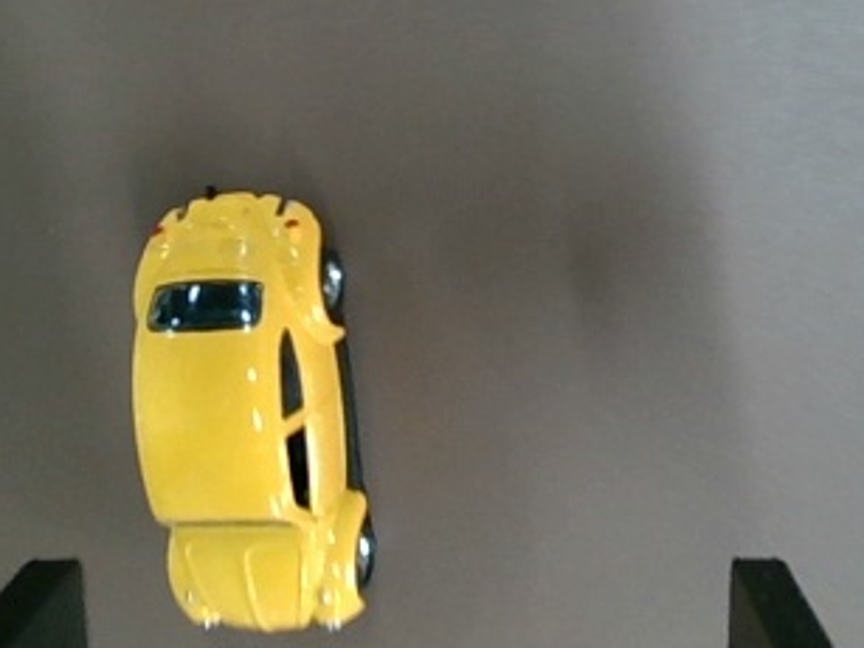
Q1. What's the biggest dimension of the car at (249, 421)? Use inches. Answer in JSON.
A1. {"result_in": 4.1}

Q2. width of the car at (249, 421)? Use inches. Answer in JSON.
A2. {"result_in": 1.9}

